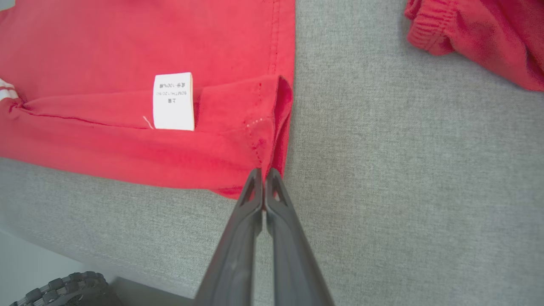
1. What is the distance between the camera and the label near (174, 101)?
122 mm.
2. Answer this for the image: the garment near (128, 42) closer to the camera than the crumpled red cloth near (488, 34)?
No.
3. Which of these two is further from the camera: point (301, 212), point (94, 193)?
Point (94, 193).
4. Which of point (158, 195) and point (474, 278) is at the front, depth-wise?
Point (474, 278).
